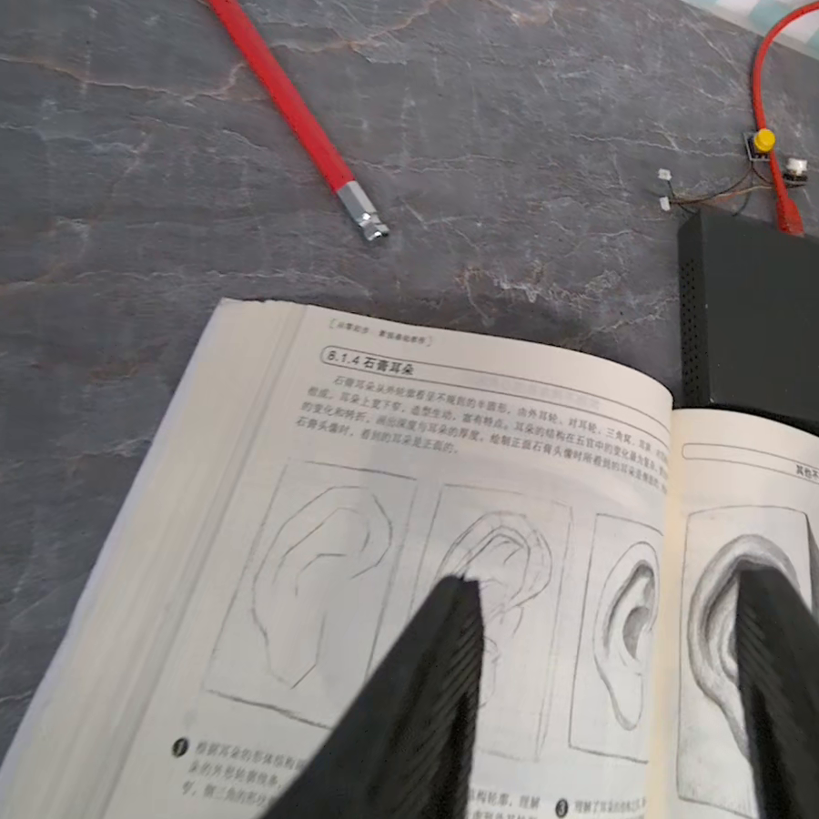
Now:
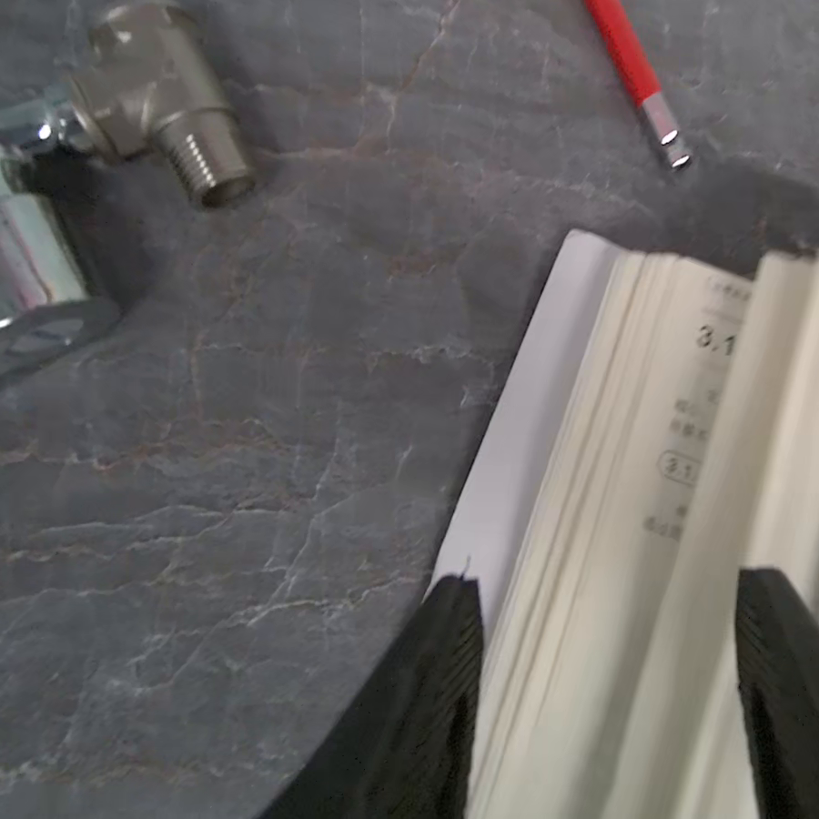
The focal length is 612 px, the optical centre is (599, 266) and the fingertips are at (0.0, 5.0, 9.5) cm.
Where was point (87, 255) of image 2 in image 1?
out of view
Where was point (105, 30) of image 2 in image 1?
out of view
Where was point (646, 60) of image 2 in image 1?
[340, 156]
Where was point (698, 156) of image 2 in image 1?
[400, 228]
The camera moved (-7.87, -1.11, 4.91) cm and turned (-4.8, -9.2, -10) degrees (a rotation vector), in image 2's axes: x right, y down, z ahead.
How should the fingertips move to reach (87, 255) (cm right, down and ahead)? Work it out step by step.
Same point in image 1: out of view, so can't triangulate
Depth ≈ 15.4 cm
Right of the camera = (x − centre x) × depth ÷ focal length = (87 − 599) × 15.4 ÷ 612 = -12.9 cm
Down from the camera = (y − centre y) × depth ÷ focal length = (255 − 266) × 15.4 ÷ 612 = -0.3 cm
Offset = (right, down, depth) − fingertips = (-12.9, -0.3, 15.4) − (0.0, 5.0, 9.5) = (-12.9, -5.3, 5.9) cm
Between the fingers? no
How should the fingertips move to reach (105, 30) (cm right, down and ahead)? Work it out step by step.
Same point in image 1: out of view, so can't triangulate
Depth ≈ 16.4 cm
Right of the camera ≈ -13.3 cm
Down from the camera ≈ -5.9 cm
Offset = (right, down, depth) − fingertips = (-13.3, -5.9, 16.4) − (0.0, 5.0, 9.5) = (-13.3, -10.9, 6.9) cm
Between the fingers? no
